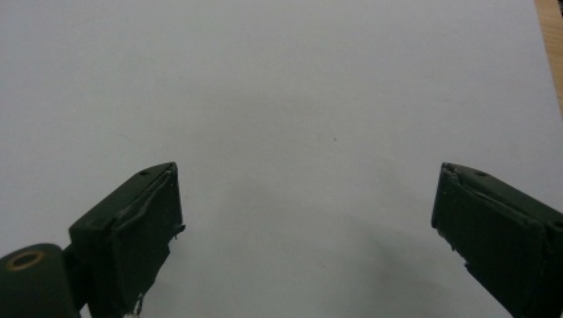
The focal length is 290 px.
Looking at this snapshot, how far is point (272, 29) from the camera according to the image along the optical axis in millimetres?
183

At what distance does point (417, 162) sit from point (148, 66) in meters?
0.152

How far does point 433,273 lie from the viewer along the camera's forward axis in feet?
0.377

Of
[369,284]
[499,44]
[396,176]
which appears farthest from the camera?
[499,44]

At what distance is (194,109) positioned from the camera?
14.7cm

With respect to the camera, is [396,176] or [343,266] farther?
[396,176]

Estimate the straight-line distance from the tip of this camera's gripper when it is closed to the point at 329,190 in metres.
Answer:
0.023

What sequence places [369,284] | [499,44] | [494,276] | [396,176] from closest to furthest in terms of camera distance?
[494,276]
[369,284]
[396,176]
[499,44]

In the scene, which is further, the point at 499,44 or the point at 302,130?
the point at 499,44

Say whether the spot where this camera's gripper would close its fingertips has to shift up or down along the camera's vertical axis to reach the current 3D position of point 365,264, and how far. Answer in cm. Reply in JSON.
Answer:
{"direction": "down", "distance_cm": 3.6}

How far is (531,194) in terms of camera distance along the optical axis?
0.450 feet

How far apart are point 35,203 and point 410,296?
155 mm

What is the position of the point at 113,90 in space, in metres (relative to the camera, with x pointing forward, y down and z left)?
(0.150, -0.036, 0.088)

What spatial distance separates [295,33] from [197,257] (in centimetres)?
14.4

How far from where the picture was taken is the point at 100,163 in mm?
129

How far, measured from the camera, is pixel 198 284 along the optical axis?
0.106 m

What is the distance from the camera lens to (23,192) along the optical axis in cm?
11.9

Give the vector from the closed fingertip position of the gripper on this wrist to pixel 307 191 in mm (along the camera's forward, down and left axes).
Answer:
(16, 8, -3)

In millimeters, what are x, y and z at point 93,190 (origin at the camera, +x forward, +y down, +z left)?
(122, 13, 80)

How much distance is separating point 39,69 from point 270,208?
147 millimetres

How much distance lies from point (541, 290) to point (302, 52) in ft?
0.499

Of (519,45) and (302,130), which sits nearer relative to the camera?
(302,130)

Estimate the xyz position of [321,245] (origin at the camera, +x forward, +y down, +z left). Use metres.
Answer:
(0.117, 0.035, -0.017)

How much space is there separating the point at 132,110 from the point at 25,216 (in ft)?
0.204

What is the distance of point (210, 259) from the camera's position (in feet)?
0.365

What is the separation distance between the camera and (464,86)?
0.559ft

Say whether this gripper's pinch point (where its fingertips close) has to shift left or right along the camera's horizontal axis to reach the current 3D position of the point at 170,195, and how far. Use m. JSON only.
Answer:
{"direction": "left", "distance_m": 0.041}
